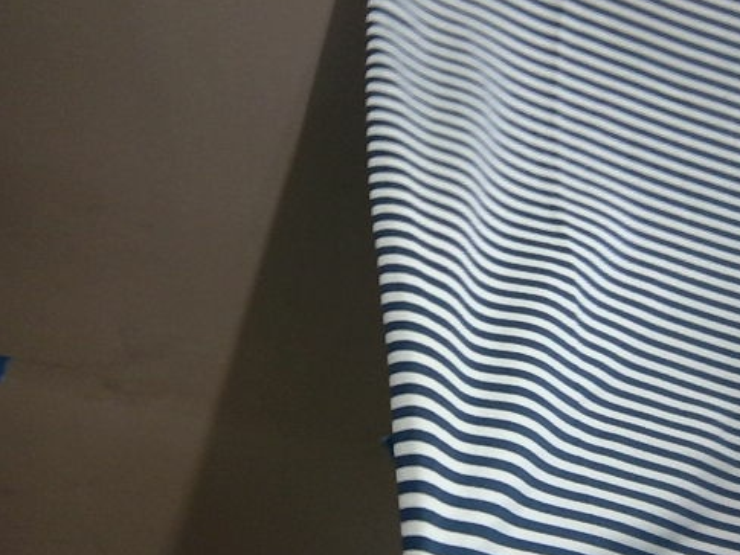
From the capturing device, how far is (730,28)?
314 mm

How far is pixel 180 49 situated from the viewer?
26.1cm

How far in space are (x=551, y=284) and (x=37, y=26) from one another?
0.673 ft

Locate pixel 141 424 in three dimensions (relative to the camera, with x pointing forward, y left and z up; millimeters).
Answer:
(251, 82, -52)

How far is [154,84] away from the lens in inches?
10.20

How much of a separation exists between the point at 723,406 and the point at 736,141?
0.383 feet

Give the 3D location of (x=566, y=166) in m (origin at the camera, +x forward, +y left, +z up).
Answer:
(0.285, -0.078, 0.044)

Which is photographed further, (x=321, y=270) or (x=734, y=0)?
(x=734, y=0)

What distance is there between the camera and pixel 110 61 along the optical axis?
25.6 centimetres

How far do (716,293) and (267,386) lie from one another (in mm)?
181

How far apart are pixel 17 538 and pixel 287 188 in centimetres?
15.5

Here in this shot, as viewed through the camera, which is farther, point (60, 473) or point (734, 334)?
point (734, 334)

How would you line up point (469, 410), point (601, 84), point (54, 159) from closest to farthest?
point (469, 410), point (54, 159), point (601, 84)

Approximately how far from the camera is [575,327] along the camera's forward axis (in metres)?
0.26

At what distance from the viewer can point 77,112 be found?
25.4cm

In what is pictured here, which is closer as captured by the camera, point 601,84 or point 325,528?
point 325,528

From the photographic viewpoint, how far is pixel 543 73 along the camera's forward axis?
295mm

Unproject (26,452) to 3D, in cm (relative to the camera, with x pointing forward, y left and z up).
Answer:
(24.3, 11.9, -6.1)

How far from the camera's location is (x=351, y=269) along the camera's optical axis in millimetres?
264

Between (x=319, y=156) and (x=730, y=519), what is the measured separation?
19.8 centimetres

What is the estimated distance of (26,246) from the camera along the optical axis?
0.25 m

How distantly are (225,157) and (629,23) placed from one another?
0.590 feet

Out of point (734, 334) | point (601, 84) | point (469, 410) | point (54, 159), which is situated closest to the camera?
point (469, 410)
